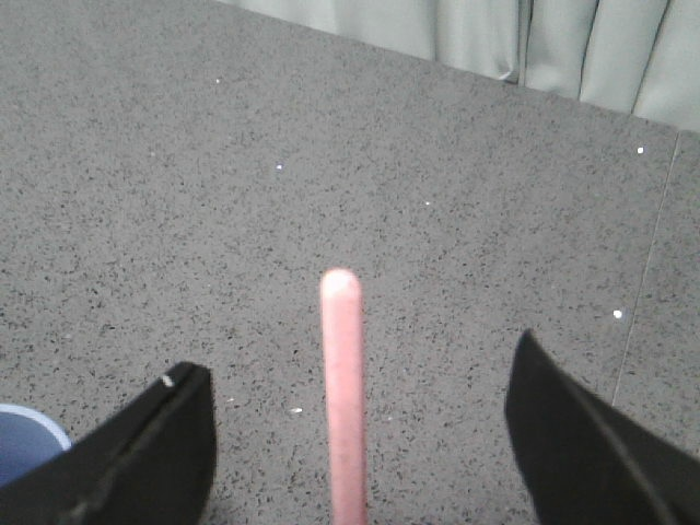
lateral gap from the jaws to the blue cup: Left: 4.6 in.
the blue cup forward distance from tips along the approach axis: 2.3 in.
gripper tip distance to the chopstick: 0.6 in.
